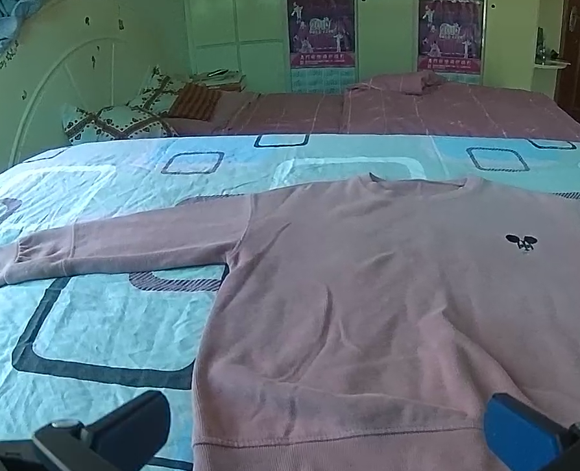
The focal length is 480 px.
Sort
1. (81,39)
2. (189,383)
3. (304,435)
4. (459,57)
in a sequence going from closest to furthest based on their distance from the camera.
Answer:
(304,435)
(189,383)
(81,39)
(459,57)

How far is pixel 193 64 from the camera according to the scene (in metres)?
2.891

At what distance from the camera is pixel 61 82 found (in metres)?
1.484

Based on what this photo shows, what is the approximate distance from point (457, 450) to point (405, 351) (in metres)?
0.129

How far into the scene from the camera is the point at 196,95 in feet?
7.020

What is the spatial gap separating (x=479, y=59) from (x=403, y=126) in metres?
1.371

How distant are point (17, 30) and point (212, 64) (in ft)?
5.917

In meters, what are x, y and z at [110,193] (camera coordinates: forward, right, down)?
(0.814, -0.318, -0.078)

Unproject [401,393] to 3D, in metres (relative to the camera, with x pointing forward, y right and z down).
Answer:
(0.401, 0.098, 0.139)

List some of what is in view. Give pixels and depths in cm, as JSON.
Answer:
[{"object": "pink sweatshirt", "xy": [407, 309], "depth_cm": 50.9}, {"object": "bed", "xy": [95, 361], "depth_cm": 46.3}]

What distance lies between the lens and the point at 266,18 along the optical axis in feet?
8.888

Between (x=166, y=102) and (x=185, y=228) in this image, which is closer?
(x=185, y=228)

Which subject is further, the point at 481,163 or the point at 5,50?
the point at 5,50

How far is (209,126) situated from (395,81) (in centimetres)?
87.7

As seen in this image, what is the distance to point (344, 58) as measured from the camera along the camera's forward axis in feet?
9.105

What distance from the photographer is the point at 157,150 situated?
0.986 m

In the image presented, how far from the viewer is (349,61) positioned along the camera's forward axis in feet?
9.124

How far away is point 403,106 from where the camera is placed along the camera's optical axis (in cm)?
194.2
